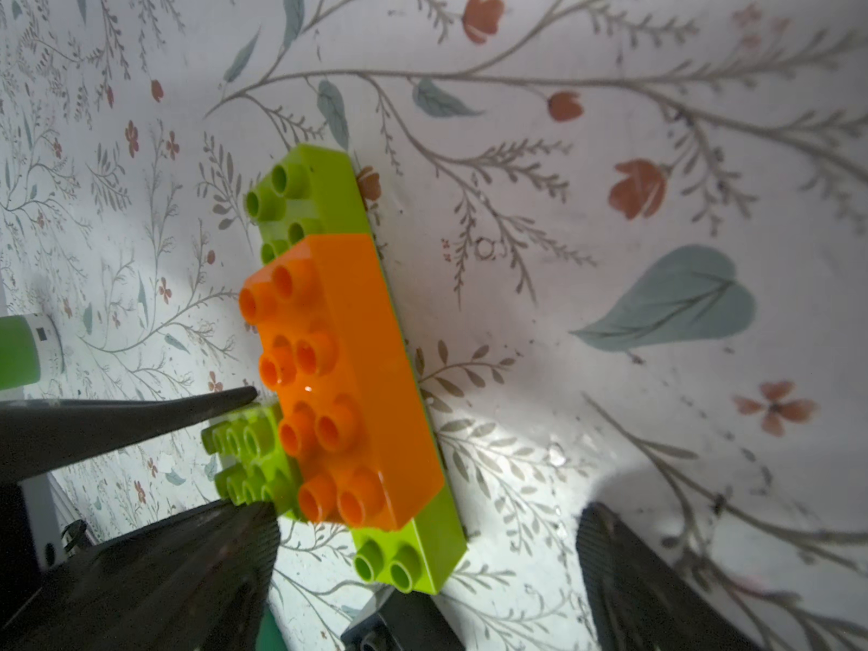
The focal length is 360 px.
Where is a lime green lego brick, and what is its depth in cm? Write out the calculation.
Location: (411, 557)
Edges: (360, 578), (462, 529)
Size in pixels = √((462 - 360)² + (578 - 529)²) = 113 px
Physical size ≈ 3.6 cm
Depth = focal length × physical size / size in pixels = 360 × 3.6 / 113 = 11.5 cm
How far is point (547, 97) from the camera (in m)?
0.087
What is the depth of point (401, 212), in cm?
11.4
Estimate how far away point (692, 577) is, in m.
0.086
